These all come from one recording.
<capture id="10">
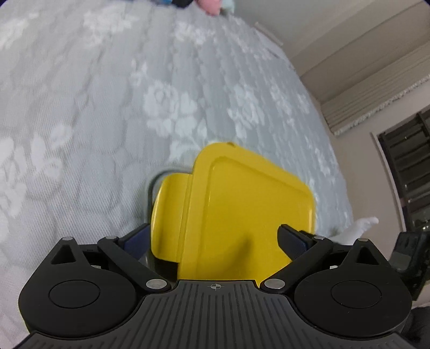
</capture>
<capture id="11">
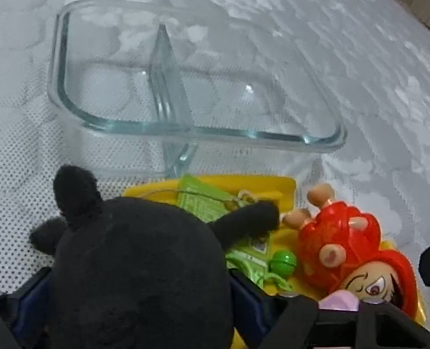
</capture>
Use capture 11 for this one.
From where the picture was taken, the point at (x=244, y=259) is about 20 cm away.
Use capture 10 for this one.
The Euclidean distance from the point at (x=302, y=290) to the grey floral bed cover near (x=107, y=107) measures 29 cm.
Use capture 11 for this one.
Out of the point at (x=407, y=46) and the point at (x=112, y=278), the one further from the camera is the point at (x=407, y=46).
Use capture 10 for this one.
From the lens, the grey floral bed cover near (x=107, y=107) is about 24 cm away.
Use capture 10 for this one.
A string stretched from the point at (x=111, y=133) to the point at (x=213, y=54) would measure 40 cm.
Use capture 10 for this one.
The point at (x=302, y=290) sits 5 cm from the camera.
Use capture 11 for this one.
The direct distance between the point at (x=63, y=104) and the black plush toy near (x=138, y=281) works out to 11 cm.
